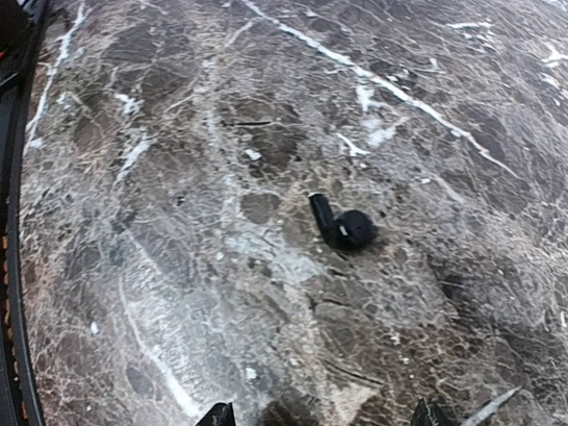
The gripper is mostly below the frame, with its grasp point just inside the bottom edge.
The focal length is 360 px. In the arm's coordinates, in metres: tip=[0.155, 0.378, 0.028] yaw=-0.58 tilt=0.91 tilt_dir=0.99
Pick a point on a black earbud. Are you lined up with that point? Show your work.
Black earbud: at (350, 231)
Going straight down, the gripper lands at: (324, 419)
Offset right in the image ≈ 0.010 m
Offset up in the image ≈ 0.067 m
Image right, in the arm's axes = (cos(yaw), sin(yaw)) = (cos(-0.58), sin(-0.58)) = (0.836, -0.548)
Image up, in the arm's axes = (-sin(yaw), cos(yaw)) = (0.548, 0.836)
Move = offset right × image right + offset up × image up = 0.010 × (0.836, -0.548) + 0.067 × (0.548, 0.836) = (0.045, 0.051) m
Target = tip + move = (0.155, 0.378) + (0.045, 0.051) = (0.200, 0.429) m
Distance to move = √(0.045² + 0.051²) = 0.068 m
Lined up (within 0.02 m)? 0.068 ≥ 0.02, so no
